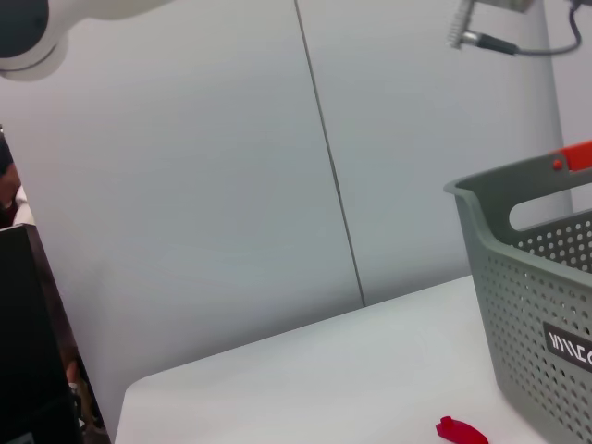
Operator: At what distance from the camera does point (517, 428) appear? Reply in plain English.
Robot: The camera sees point (517, 428) at a depth of 45.3 cm.
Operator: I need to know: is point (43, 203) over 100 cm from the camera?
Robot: no
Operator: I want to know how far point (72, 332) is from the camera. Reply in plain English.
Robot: Point (72, 332) appears at a camera distance of 76.4 cm.
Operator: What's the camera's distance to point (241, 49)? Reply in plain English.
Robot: The camera sees point (241, 49) at a depth of 74.7 cm.
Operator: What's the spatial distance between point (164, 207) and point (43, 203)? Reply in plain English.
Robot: Straight-line distance, point (164, 207) to point (43, 203): 15.0 cm.
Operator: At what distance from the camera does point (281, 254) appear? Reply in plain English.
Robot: Looking through the camera, point (281, 254) is about 80.6 cm away.
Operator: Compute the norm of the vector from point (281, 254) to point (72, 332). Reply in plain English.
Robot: The real-world distance between point (281, 254) and point (72, 332) is approximately 30.2 cm.
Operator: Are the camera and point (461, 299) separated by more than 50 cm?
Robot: yes
